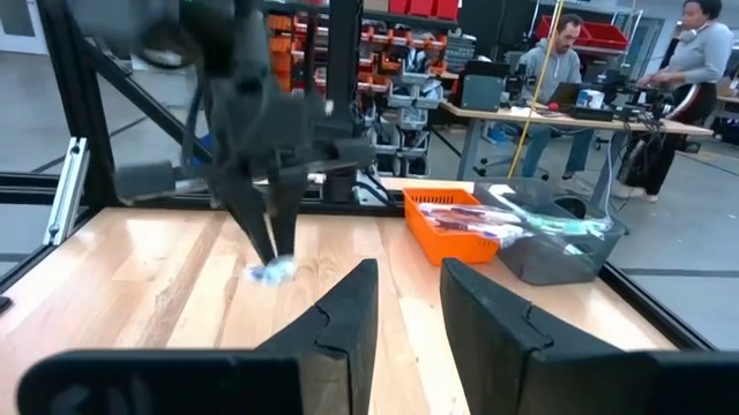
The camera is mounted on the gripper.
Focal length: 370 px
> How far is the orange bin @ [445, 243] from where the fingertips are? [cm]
39.3 centimetres
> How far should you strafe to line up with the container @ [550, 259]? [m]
right 0.219 metres
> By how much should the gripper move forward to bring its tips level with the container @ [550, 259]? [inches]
13.0 inches
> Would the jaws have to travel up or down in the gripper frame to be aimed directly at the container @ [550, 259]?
down
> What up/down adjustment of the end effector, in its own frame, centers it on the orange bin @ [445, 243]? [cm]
down 16.0 centimetres
